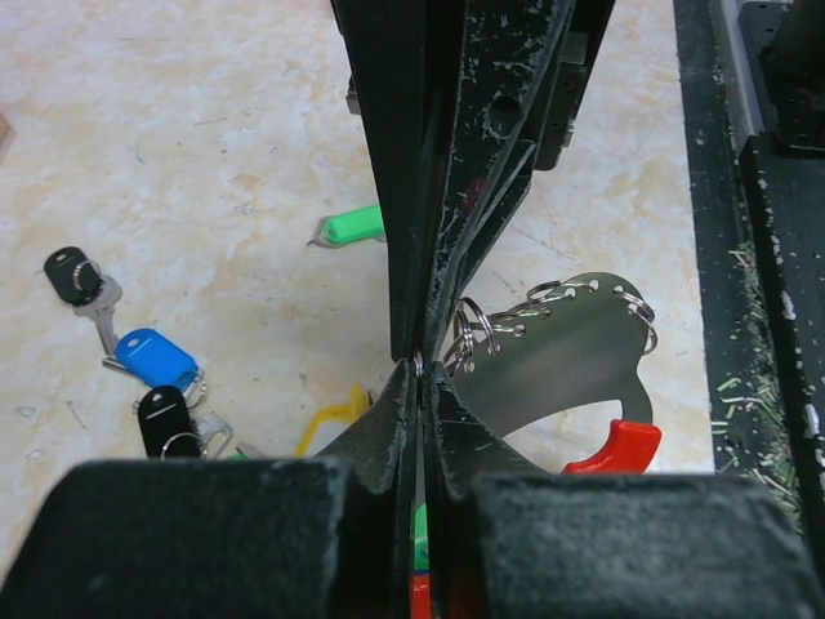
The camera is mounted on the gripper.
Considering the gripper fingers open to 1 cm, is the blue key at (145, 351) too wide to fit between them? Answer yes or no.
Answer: Yes
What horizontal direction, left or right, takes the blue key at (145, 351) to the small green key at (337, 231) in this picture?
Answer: right
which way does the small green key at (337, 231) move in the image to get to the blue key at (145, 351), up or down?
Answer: down
